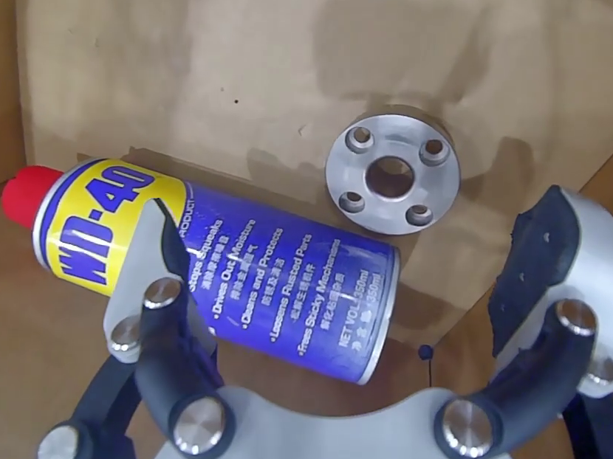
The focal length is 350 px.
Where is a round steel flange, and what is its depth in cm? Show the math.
Position in the image: (393, 169)
Endpoints: (326, 174), (459, 174)
Span in the image = 459 - 326 = 133 px
Real span ≈ 5.6 cm
Depth = focal length × real span / span in the image = 350 × 5.6 / 133 = 14.7 cm
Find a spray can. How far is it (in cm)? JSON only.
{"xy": [284, 285], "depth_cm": 14.1}
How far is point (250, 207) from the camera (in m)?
0.162
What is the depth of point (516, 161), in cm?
15.8
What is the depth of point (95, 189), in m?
0.150
